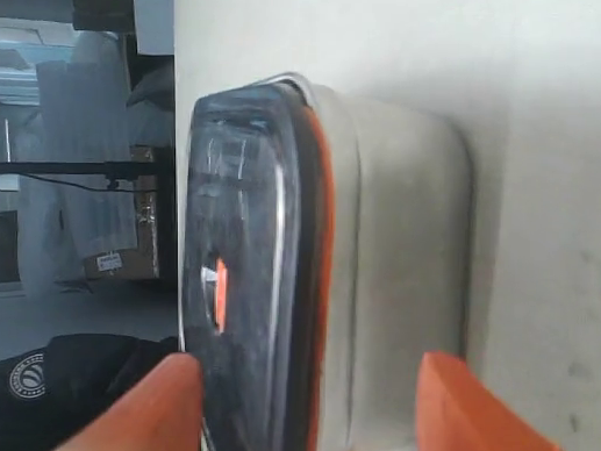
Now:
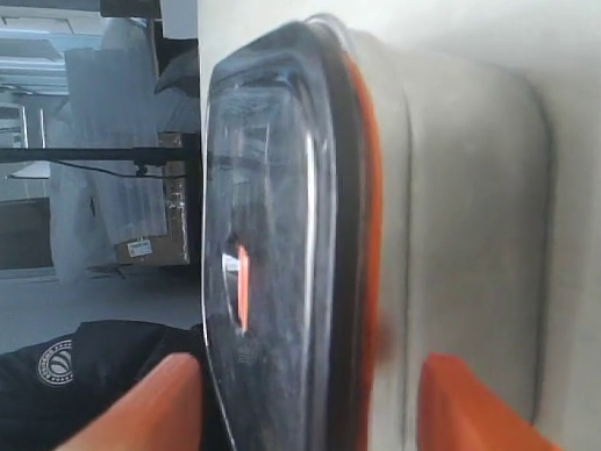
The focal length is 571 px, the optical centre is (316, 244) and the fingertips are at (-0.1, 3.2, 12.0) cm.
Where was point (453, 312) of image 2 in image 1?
[392, 312]
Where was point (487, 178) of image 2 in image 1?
[421, 206]
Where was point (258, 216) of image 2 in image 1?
[236, 235]
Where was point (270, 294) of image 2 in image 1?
[244, 299]
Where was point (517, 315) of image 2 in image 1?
[444, 316]
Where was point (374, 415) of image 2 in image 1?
[325, 396]
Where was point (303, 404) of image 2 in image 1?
[269, 387]
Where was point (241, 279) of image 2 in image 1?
[219, 288]
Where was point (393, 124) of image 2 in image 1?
[346, 165]
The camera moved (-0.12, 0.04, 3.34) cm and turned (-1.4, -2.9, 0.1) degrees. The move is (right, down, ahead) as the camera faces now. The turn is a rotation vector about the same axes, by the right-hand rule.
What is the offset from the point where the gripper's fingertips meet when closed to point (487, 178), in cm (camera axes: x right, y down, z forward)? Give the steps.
Match in image 1: (421, 206)
Lens distortion: small
With the camera's turn undone = (421, 206) rotated by (1.4, 2.9, -0.1) degrees = (451, 191)
Disparity in x = 451 - 487 = -36 px
Pixels from centre = 451 - 316 = 135 px
Depth = (focal length * move right - pixels from centre * move ahead) / disparity = (571 * (-0.12) - 135 * 3.34) / (-36) = (-68.52 - 450.9) / (-36) = -519.42 / (-36) = 14.4 cm
Right of the camera = (x - centre x) * depth / focal length = (487 - 316) * 14.4 / 571 = 4.3 cm
Down from the camera = (y - centre y) * depth / focal length = (178 - 244) * 14.4 / 571 = -1.7 cm
Offset = (right, down, depth) - fingertips = (4.3, -1.7, 14.4) - (-0.1, 3.2, 12.0) = (4.4, -4.9, 2.4) cm
If I closed now, would that point be between the fingertips? no
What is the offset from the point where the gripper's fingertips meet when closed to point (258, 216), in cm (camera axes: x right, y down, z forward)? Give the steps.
Match in image 1: (236, 235)
Lens distortion: small
With the camera's turn undone = (236, 235) rotated by (1.4, 2.9, -0.1) degrees = (265, 221)
Disparity in x = 265 - 258 = 7 px, too small to triangulate
Depth by eye: about 16.9 cm
Right of the camera = (x - centre x) * depth / focal length = (258 - 316) * 16.9 / 571 = -1.7 cm
Down from the camera = (y - centre y) * depth / focal length = (216 - 244) * 16.9 / 571 = -0.8 cm
Offset = (right, down, depth) - fingertips = (-1.7, -0.8, 16.9) - (-0.1, 3.2, 12.0) = (-1.6, -4.0, 4.9) cm
If I closed now, would that point be between the fingertips? no
